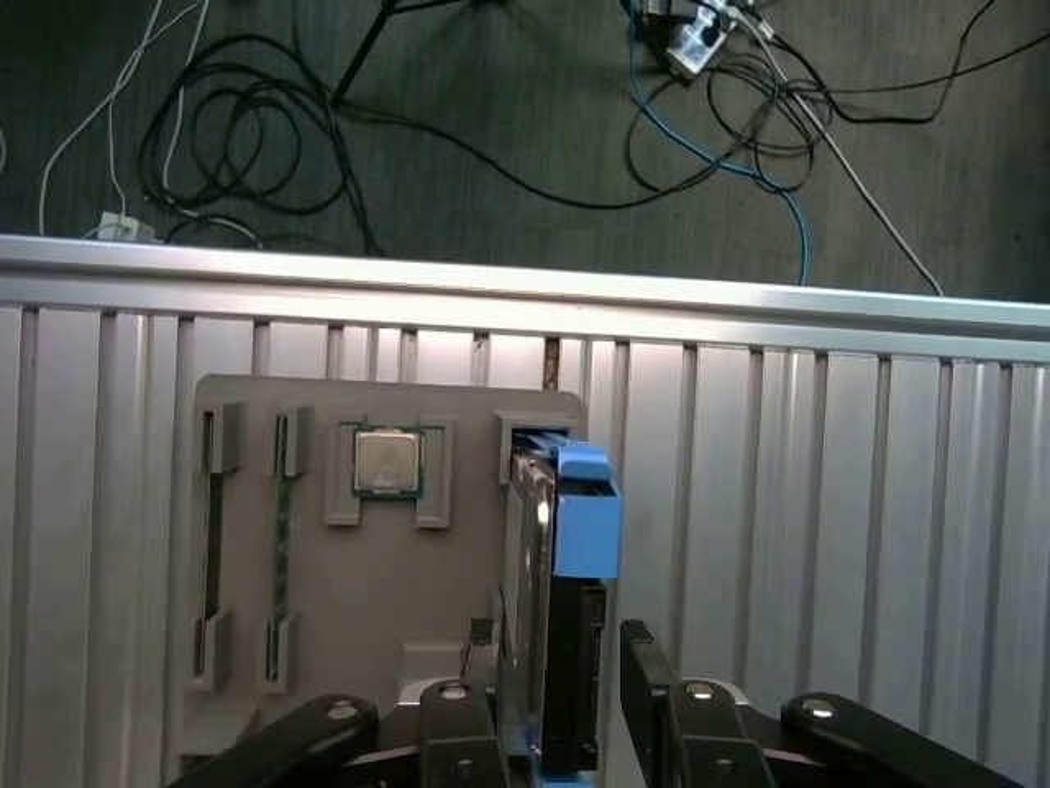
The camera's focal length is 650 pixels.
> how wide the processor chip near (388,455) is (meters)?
0.034
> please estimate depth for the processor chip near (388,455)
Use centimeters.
33.8
